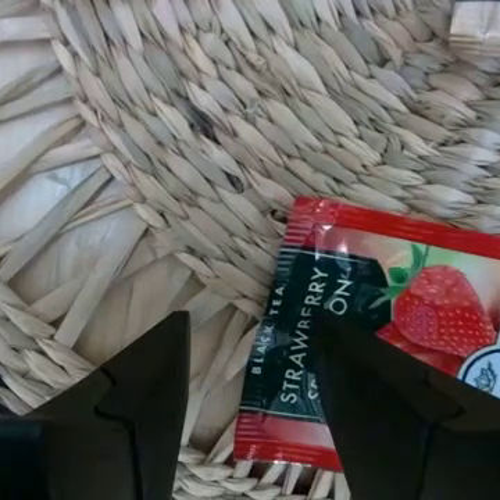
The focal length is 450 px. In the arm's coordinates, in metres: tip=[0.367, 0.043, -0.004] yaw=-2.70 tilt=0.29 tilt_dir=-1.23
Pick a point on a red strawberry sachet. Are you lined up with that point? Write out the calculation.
Red strawberry sachet: pixel (493, 304)
Where the gripper would land: (255, 333)
Offset right in the image ≈ 0.054 m
Offset up in the image ≈ 0.008 m
Image right, in the arm's axes = (cos(yaw), sin(yaw)) = (cos(-2.70), sin(-2.70)) = (-0.904, -0.427)
Image up, in the arm's axes = (-sin(yaw), cos(yaw)) = (0.427, -0.904)
Move = offset right × image right + offset up × image up = 0.054 × (-0.904, -0.427) + 0.008 × (0.427, -0.904) = (-0.045, -0.030) m
Goal = tip + move = (0.367, 0.043) + (-0.045, -0.030) = (0.322, 0.013) m
Length of the move = √((-0.045)² + (-0.030)²) = 0.054 m
Lined up (within 0.02 m)? 0.054 ≥ 0.02, so no
